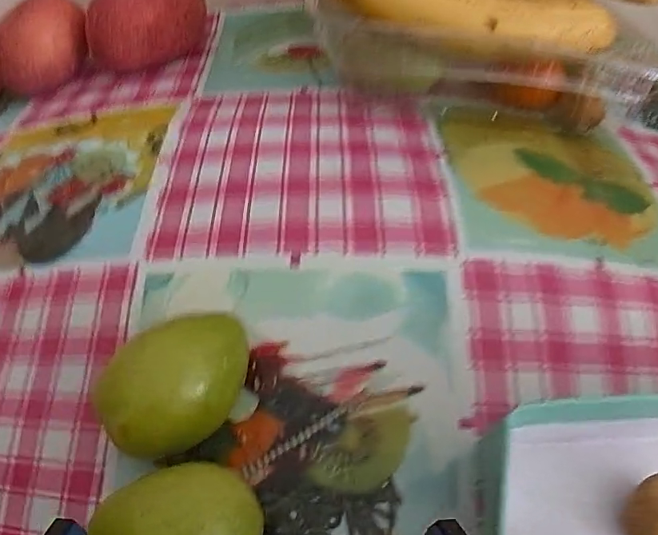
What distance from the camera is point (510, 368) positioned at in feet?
0.53

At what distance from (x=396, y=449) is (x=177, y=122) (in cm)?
19.4

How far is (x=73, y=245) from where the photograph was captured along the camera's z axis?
19.5cm

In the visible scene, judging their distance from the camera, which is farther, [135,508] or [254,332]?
[254,332]

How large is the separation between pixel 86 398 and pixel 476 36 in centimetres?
21.8

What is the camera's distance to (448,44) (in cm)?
20.0

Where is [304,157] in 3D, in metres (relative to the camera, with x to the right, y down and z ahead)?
(-0.010, -0.050, 0.218)

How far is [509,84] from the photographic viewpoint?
0.23 meters

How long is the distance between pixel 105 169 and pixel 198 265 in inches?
3.42

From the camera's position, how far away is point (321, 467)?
142mm

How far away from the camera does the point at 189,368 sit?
0.421 feet

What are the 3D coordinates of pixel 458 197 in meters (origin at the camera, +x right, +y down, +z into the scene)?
(0.054, -0.031, 0.200)

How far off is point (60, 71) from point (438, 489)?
1.064 ft

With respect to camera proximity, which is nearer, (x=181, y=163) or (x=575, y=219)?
(x=575, y=219)

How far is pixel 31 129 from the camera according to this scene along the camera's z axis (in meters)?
0.26

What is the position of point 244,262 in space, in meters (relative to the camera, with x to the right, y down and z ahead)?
(-0.032, -0.002, 0.184)

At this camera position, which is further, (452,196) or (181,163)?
(181,163)

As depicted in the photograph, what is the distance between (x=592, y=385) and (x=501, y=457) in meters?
0.07

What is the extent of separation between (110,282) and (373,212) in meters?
0.11

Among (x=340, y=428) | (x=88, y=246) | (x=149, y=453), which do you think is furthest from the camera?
(x=88, y=246)

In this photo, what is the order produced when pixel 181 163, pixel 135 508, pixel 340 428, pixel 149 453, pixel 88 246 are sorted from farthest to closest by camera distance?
pixel 181 163 > pixel 88 246 > pixel 340 428 > pixel 149 453 > pixel 135 508

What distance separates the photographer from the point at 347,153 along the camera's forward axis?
0.717 ft

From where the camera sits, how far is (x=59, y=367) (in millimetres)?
163
